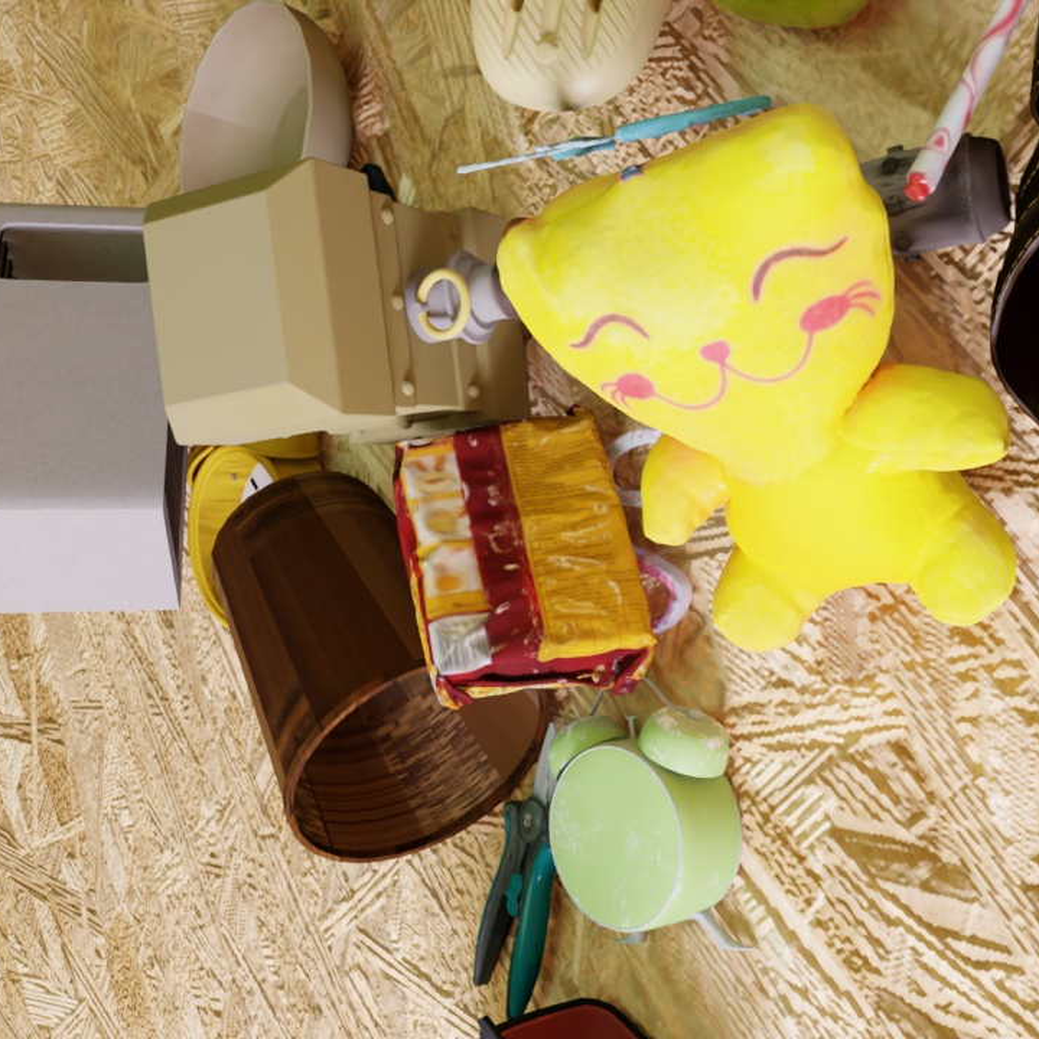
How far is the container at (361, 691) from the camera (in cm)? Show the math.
Edge pixels: (222, 525), (473, 825)
True size across the view ≈ 19.7 cm
Apparent size = √((473 − 222)² + (825 − 525)²) = 391 px
Focal length ≈ 1320 px
Distance = focal length × true size / apparent size = 1320 × 19.7 / 391 = 66.5 cm
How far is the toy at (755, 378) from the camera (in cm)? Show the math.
Edge pixels: (682, 146), (958, 627)
True size across the view ≈ 18.9 cm
Apparent size = √((958 − 682)² + (627 − 146)²) = 555 px
Distance = focal length × true size / apparent size = 1320 × 18.9 / 555 = 45.0 cm
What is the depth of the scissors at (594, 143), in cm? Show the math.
Edge pixels: (461, 174), (772, 99)
True size across the view ≈ 13.9 cm
Apparent size = √((772 − 461)² + (174 − 99)²) = 320 px
Distance = focal length × true size / apparent size = 1320 × 13.9 / 320 = 57.3 cm
